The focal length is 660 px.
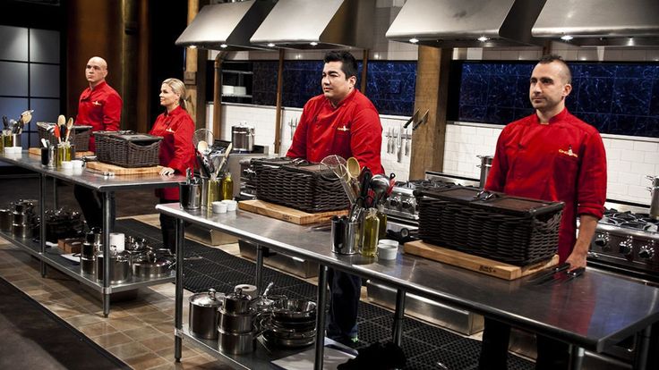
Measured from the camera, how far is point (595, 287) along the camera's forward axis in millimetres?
2562

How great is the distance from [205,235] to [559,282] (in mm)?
5084

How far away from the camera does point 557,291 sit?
245cm

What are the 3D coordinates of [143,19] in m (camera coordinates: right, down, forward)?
(-3.07, -2.74, 10.94)

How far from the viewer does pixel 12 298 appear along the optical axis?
16.5 feet

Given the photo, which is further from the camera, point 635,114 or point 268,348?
point 635,114

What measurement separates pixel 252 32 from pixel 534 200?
4.89 m

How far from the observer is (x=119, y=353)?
4078mm

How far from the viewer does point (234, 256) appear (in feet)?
21.8

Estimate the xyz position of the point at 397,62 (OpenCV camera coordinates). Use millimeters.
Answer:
(658, -1198, 6449)

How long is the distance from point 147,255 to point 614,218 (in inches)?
131

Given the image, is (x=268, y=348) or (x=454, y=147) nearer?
(x=268, y=348)

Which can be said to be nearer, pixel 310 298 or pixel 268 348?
pixel 268 348

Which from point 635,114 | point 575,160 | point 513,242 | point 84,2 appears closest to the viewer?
point 513,242

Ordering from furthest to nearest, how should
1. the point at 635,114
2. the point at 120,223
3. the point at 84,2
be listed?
the point at 84,2 > the point at 120,223 > the point at 635,114

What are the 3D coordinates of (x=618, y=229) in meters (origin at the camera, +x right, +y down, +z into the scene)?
(1.77, 0.27, 4.07)

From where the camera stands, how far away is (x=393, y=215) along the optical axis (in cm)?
531

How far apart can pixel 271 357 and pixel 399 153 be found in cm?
318

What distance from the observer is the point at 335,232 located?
9.26 ft

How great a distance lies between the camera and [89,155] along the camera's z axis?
5.75m

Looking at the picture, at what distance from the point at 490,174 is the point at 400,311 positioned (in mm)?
858

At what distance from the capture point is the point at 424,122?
5.92m

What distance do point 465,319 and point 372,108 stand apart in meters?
1.68
